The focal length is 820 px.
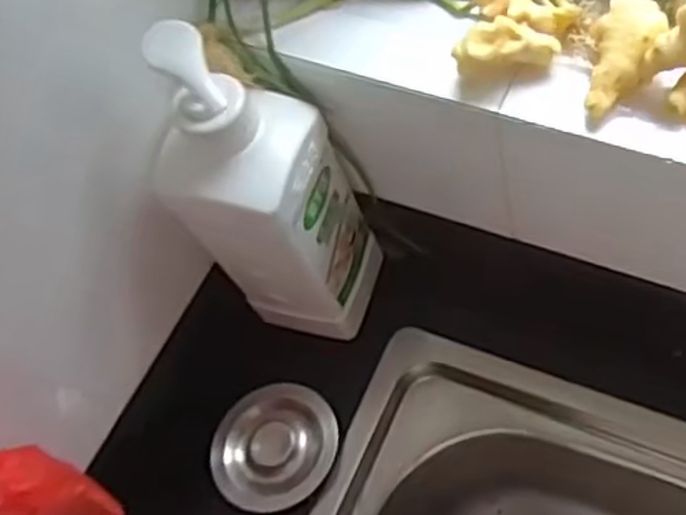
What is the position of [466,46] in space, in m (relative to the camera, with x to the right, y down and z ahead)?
(0.063, -0.109, 0.413)

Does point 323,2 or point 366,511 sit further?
point 366,511

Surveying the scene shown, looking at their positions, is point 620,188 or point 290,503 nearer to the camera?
point 290,503

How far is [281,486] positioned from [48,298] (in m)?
0.201

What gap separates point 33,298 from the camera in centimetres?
48.3

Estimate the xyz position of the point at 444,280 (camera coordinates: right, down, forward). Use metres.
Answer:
(0.085, 0.019, 0.680)

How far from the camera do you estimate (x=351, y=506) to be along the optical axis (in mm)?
586

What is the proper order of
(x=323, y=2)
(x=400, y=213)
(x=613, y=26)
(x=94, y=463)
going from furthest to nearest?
(x=400, y=213) → (x=94, y=463) → (x=323, y=2) → (x=613, y=26)

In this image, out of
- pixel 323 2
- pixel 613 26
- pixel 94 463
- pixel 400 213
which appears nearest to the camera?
pixel 613 26

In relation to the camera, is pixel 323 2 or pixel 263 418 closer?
pixel 323 2

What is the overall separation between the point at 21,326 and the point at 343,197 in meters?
0.192

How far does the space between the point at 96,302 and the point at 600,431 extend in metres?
0.344

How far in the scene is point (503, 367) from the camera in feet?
1.974

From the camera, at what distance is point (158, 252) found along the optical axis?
1.751ft

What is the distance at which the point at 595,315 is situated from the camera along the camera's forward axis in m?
0.676

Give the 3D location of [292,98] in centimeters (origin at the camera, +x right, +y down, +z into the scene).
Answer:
(-2.7, -9.1, 47.6)

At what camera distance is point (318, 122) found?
48.2 centimetres

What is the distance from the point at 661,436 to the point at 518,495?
181mm

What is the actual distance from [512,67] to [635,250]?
0.355 metres

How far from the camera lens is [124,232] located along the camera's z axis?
505 mm

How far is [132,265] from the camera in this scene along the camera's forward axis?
1.717 ft

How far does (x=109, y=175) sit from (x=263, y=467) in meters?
0.228

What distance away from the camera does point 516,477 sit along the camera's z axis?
0.713 meters
